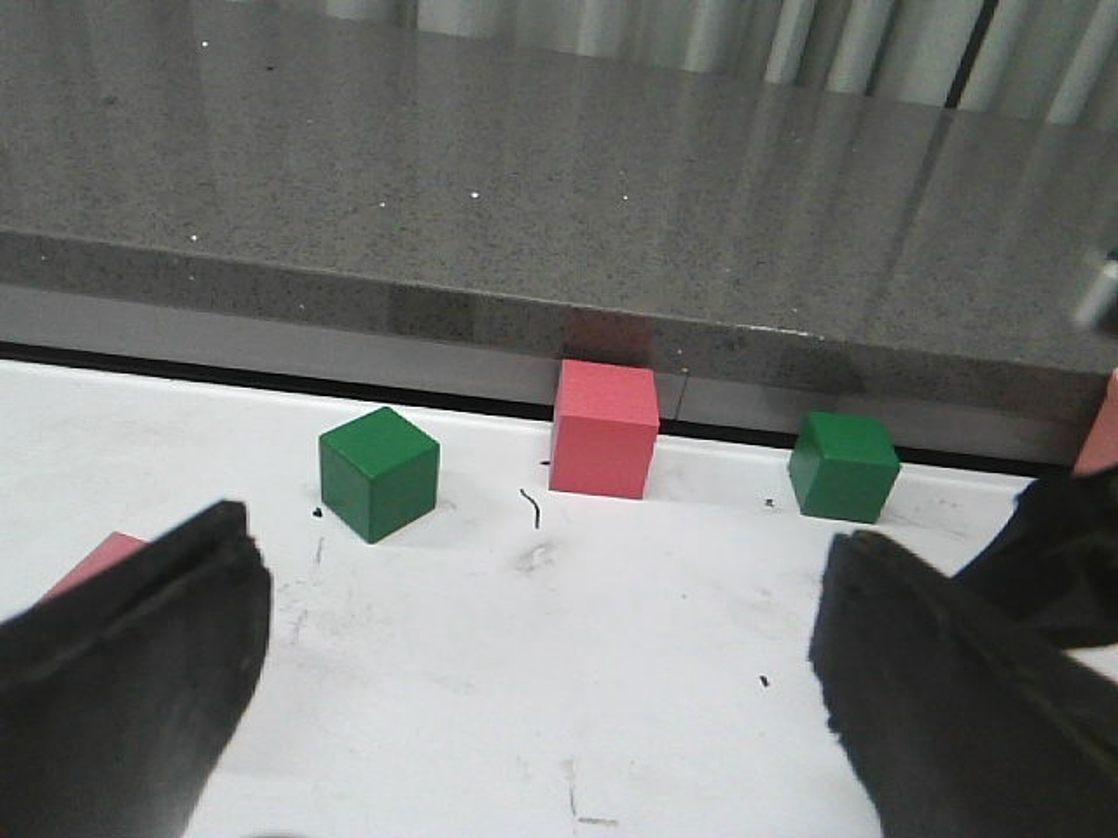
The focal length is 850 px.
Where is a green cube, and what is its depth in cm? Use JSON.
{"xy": [378, 463], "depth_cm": 46.2}
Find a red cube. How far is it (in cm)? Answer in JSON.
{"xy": [607, 409], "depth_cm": 51.0}
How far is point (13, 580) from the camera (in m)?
0.428
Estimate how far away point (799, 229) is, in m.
0.688
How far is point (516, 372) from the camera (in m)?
0.576
